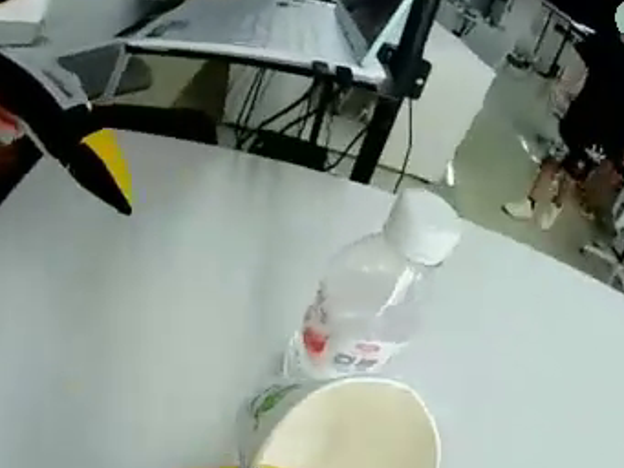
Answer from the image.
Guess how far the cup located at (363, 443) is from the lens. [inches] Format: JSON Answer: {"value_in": 4.7}
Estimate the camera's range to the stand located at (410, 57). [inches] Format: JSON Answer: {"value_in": 18.8}
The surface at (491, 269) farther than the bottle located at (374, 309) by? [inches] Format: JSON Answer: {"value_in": 10.7}
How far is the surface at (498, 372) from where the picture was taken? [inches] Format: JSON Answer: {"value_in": 13.3}
